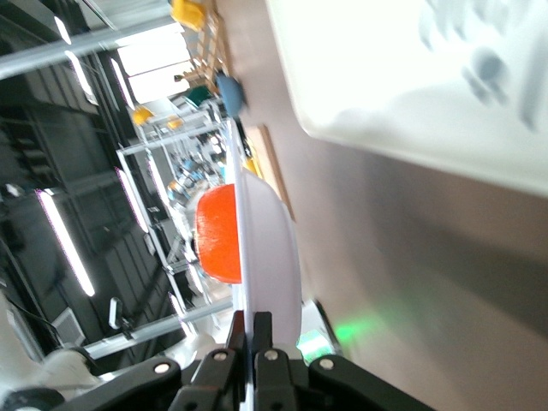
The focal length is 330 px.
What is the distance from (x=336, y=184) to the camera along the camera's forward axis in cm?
37.9

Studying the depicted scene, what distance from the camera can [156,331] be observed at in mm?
1483

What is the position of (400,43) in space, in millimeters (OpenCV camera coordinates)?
(67, -88, 178)

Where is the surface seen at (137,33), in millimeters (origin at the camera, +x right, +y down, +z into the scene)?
(-519, -648, 1229)

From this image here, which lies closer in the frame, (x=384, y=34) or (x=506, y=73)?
(x=506, y=73)

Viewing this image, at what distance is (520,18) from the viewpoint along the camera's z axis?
111mm

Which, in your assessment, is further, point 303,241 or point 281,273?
point 303,241

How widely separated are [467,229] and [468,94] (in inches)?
2.90

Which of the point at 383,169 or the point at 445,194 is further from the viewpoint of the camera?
the point at 383,169

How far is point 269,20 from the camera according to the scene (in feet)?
1.42

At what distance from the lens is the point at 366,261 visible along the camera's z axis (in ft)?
1.19

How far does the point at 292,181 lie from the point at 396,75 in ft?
1.54

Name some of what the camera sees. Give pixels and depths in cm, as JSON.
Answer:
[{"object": "plate", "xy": [272, 256], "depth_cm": 16.2}, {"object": "orange", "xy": [217, 232], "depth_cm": 21.0}]

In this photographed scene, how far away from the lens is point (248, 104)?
0.92 meters

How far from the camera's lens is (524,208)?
0.451 ft

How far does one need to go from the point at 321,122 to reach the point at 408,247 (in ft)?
0.52

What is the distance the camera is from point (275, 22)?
0.37 m

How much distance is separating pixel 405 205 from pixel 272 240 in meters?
0.12
